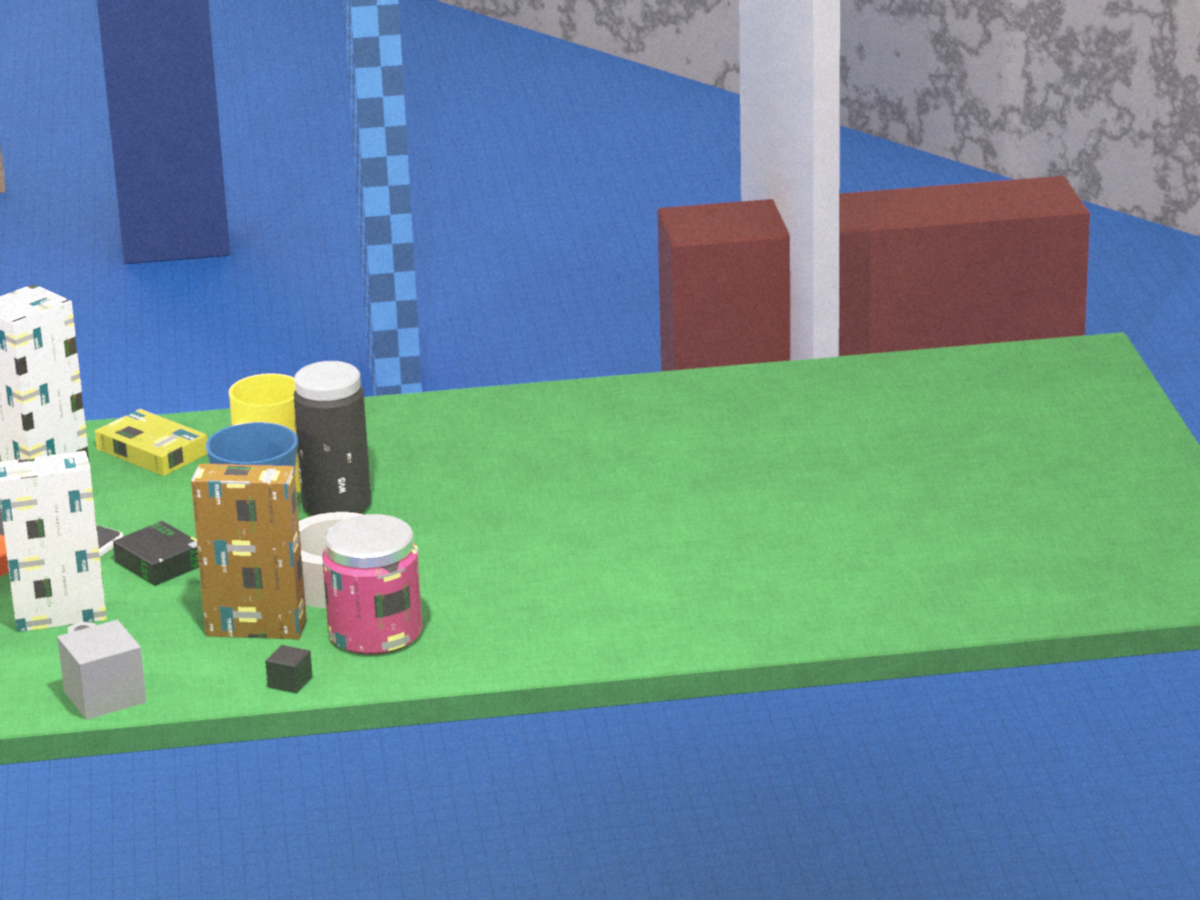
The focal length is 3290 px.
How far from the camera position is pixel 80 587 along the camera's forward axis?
309.3 cm

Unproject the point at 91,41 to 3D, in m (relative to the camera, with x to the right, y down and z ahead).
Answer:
(-0.990, -0.795, 6.405)

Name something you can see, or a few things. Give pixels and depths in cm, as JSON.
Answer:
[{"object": "block", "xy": [288, 668], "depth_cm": 297.3}, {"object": "jar", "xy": [331, 439], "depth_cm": 323.2}]

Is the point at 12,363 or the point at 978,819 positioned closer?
the point at 12,363

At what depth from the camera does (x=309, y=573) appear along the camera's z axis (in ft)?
10.204

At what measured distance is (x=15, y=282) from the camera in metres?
5.376

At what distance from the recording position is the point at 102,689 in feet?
9.677

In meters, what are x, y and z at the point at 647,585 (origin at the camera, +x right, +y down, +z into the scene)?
(0.045, 0.129, 3.143)

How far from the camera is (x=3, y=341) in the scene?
3.272 metres

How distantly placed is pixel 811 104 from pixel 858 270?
0.370m

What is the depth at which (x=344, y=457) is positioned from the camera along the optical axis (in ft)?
10.642

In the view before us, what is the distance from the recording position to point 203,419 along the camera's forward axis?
11.457 feet

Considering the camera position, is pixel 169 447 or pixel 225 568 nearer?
pixel 225 568

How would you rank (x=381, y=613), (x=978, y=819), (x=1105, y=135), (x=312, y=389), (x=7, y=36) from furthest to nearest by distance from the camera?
(x=7, y=36) → (x=1105, y=135) → (x=978, y=819) → (x=312, y=389) → (x=381, y=613)

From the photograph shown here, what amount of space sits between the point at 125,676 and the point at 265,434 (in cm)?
37.5

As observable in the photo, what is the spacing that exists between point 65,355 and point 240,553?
0.390 meters

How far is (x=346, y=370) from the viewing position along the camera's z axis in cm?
324.5

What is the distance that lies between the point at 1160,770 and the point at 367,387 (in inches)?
59.95
